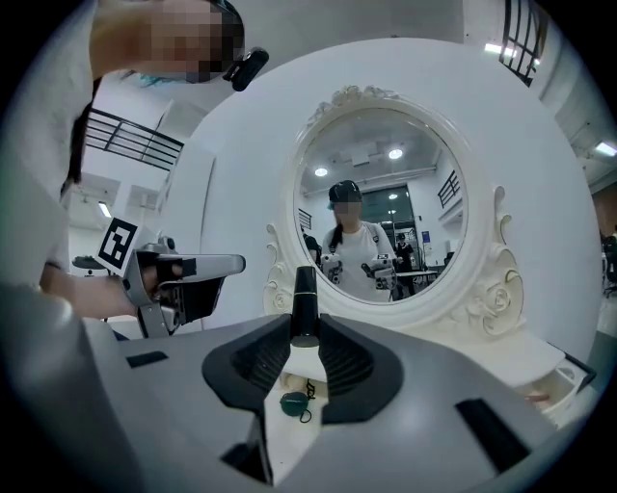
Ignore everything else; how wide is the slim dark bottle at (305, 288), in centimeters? 1.9 centimeters
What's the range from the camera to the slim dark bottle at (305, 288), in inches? 4.8 inches
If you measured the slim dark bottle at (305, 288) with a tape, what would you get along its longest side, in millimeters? 70 millimeters
